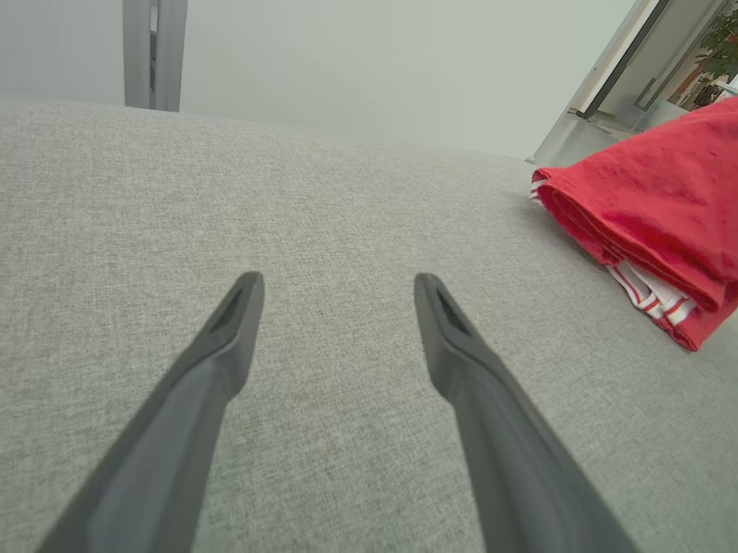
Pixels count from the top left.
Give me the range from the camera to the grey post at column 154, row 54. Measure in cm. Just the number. 47.8
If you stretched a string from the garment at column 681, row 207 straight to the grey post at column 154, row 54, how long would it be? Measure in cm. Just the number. 62.7
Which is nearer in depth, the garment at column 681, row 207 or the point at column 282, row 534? point at column 282, row 534
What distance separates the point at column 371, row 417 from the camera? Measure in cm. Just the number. 14.7
